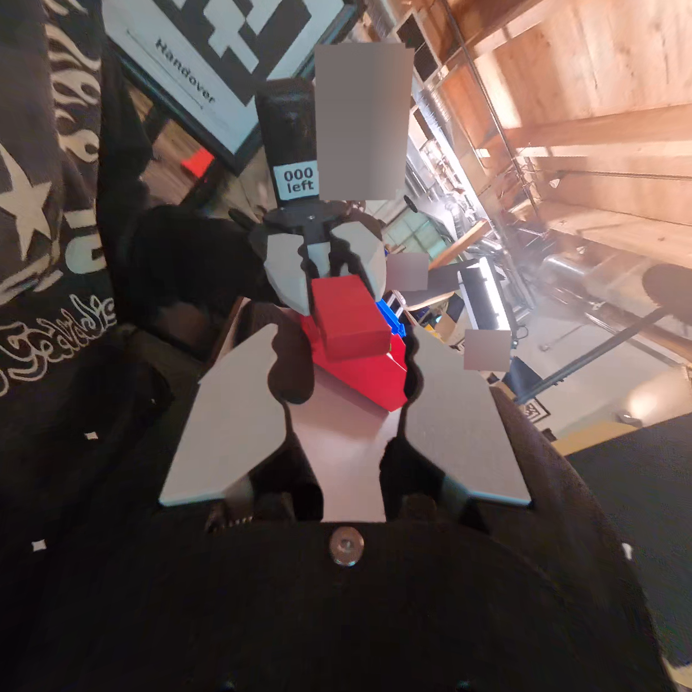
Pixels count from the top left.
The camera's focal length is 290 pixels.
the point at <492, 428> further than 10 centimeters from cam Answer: no
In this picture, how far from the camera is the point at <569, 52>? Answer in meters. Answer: 2.769 meters
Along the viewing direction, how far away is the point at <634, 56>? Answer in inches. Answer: 93.2 inches
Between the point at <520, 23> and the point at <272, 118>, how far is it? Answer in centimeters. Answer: 389.8 centimeters
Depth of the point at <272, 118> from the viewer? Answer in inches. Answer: 7.9 inches
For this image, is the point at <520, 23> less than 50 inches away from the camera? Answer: no
